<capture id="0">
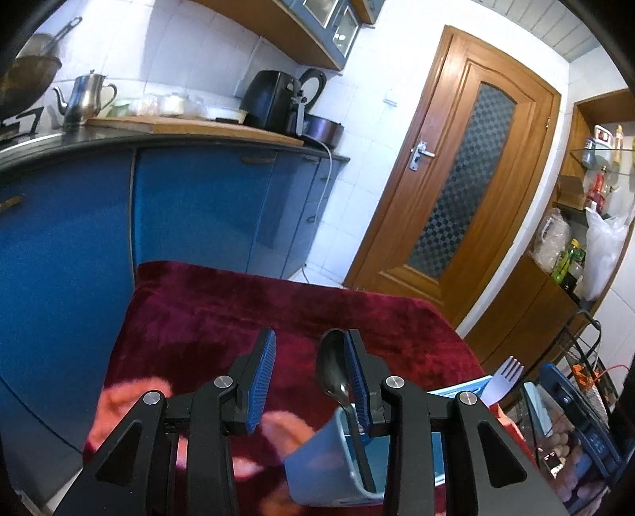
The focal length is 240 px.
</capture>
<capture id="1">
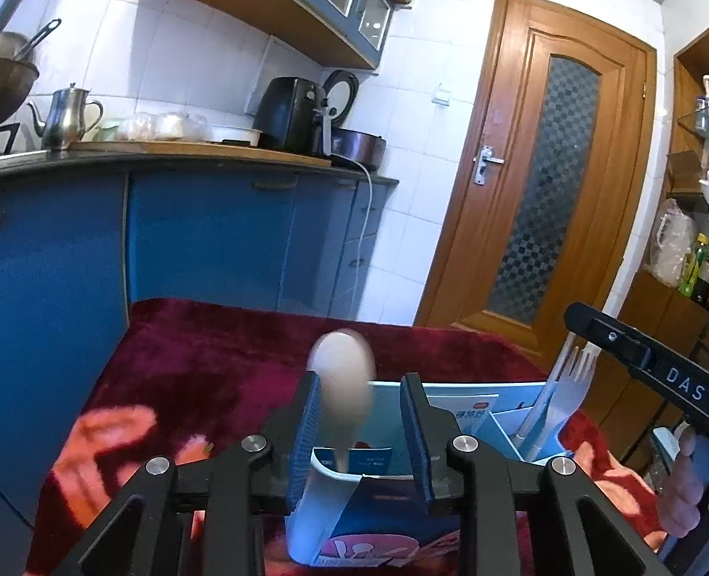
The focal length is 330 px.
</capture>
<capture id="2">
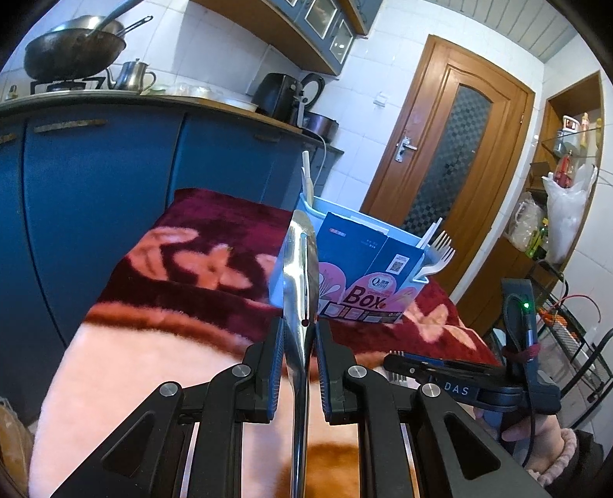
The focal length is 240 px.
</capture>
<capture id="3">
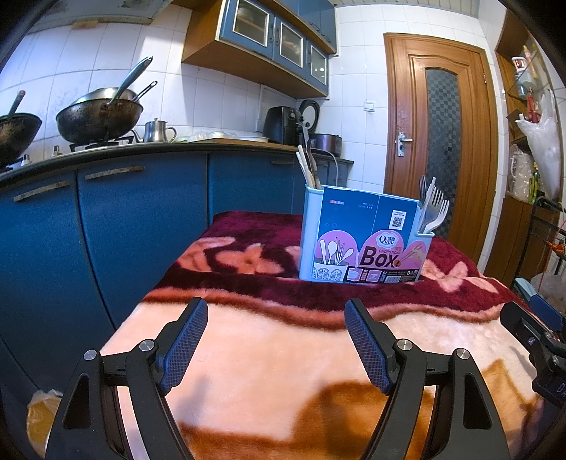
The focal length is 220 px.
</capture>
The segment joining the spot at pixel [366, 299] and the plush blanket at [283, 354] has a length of 12.2 centimeters.
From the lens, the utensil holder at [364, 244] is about 24.4 centimeters away.
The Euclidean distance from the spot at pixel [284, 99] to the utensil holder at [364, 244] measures 165.5 centimeters.
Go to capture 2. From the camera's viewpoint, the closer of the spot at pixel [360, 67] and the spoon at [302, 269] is the spoon at [302, 269].
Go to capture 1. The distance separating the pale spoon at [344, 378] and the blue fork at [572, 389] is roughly 17.4 centimeters.
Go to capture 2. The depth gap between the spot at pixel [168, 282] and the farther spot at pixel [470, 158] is 96.2 centimeters.
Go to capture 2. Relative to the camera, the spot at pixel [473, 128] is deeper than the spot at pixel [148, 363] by 97.6 centimeters.
